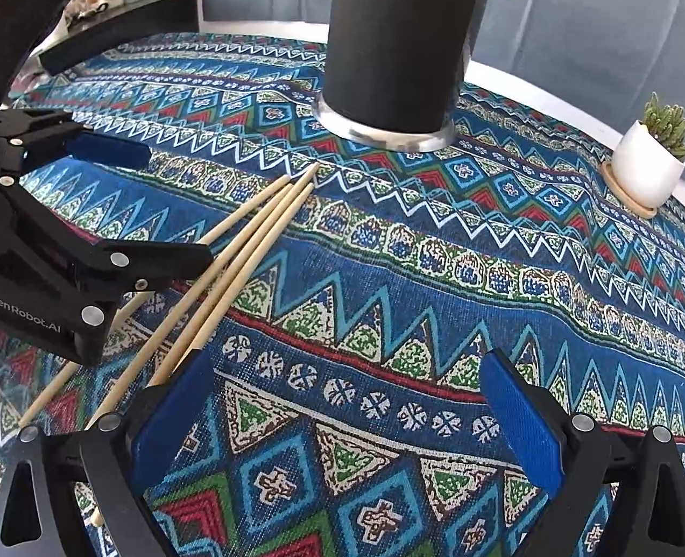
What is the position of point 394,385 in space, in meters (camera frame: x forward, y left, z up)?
(0.122, -0.020, -0.041)

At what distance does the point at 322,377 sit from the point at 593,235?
211mm

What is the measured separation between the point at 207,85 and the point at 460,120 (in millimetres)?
237

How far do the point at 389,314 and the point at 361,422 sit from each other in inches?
1.87

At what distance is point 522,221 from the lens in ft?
0.599

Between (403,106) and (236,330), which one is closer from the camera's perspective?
(236,330)

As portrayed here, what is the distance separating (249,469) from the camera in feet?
0.321

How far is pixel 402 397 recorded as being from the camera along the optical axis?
0.119m

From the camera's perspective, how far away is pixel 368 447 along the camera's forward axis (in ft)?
0.350

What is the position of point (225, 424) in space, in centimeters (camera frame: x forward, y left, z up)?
(10.5, 4.2, -5.3)

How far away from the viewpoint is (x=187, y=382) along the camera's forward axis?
8.8 cm

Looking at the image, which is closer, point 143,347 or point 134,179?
point 143,347

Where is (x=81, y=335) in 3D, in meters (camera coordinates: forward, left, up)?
(0.068, 0.070, -0.016)

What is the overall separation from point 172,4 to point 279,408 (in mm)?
682

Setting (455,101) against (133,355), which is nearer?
(133,355)

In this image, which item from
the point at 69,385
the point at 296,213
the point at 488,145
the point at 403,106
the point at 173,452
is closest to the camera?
the point at 173,452

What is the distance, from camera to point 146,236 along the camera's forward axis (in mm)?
148

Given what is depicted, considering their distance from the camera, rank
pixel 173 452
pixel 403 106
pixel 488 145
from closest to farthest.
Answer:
pixel 173 452
pixel 403 106
pixel 488 145

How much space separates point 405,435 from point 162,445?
0.082 m

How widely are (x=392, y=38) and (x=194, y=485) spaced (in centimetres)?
23.7

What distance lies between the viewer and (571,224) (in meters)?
0.180

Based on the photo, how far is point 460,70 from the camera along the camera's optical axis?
0.179 meters

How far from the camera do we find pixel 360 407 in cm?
11.5
